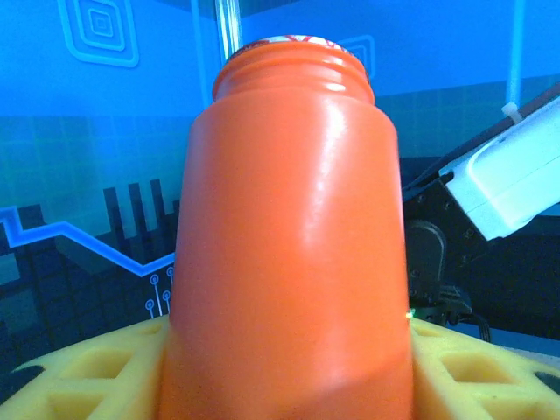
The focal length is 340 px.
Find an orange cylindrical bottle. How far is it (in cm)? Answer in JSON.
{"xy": [289, 319], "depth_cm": 5.5}
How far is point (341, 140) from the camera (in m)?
0.064
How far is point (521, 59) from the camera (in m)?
0.481
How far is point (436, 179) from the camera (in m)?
0.230
